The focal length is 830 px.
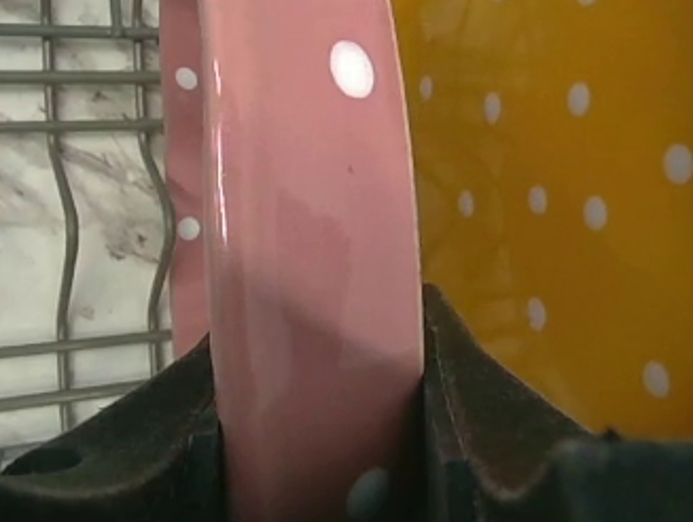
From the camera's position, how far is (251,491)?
9.1cm

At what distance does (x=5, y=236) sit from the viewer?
26.9cm

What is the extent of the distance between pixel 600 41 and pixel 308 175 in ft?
0.372

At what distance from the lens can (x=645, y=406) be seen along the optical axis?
0.171 metres

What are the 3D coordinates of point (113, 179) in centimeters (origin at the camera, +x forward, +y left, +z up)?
(28.1, 7.8, 2.8)

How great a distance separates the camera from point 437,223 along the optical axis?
25.2 centimetres

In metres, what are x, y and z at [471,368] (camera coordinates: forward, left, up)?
(0.102, -0.015, -0.013)

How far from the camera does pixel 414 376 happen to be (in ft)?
0.332

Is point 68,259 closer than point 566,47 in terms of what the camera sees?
No

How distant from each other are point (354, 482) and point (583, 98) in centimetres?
12.2

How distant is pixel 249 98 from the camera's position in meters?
0.088

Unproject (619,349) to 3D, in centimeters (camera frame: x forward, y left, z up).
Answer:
(17.9, -5.9, -1.9)

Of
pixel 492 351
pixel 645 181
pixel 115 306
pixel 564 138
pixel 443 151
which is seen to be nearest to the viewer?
pixel 645 181

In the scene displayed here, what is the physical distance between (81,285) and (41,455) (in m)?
0.206

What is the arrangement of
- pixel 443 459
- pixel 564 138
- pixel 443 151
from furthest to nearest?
pixel 443 151 → pixel 564 138 → pixel 443 459

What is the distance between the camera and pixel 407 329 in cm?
10.0

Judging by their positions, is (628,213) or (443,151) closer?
(628,213)

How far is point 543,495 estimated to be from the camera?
4.0 cm

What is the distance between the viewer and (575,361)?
0.194 meters

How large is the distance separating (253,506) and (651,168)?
0.115 metres

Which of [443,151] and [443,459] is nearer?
[443,459]

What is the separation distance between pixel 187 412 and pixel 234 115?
0.032 metres

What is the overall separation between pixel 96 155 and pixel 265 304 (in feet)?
0.679
